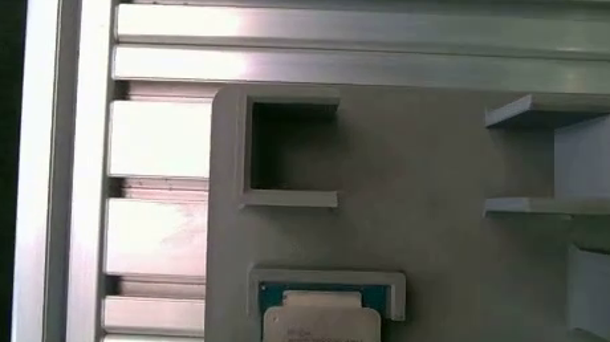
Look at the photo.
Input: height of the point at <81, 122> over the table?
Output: 0.0cm
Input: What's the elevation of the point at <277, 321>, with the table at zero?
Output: 2.2cm
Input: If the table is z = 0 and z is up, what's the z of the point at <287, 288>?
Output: 1.7cm
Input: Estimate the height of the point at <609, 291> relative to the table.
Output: 3.1cm
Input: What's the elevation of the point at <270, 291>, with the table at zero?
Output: 1.7cm
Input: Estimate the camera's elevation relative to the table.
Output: 21.2cm
